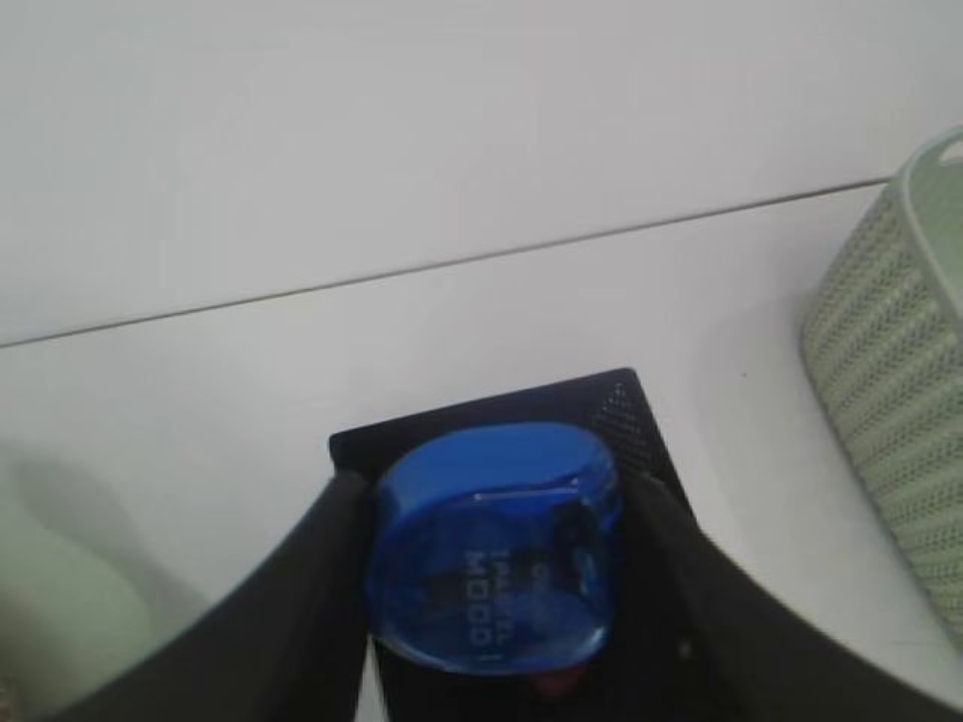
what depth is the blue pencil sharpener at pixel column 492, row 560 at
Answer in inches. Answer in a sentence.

Relative to the camera, the blue pencil sharpener at pixel column 492, row 560 sits at a depth of 4.0 inches.

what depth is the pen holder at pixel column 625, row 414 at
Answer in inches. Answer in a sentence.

Relative to the camera, the pen holder at pixel column 625, row 414 sits at a depth of 6.4 inches.

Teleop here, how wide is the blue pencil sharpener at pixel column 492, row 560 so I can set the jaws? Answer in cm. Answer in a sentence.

Measured across, the blue pencil sharpener at pixel column 492, row 560 comes to 3.4 centimetres.

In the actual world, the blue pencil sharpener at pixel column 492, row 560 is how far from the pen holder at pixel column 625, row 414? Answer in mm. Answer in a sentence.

The blue pencil sharpener at pixel column 492, row 560 and the pen holder at pixel column 625, row 414 sit about 68 millimetres from each other.

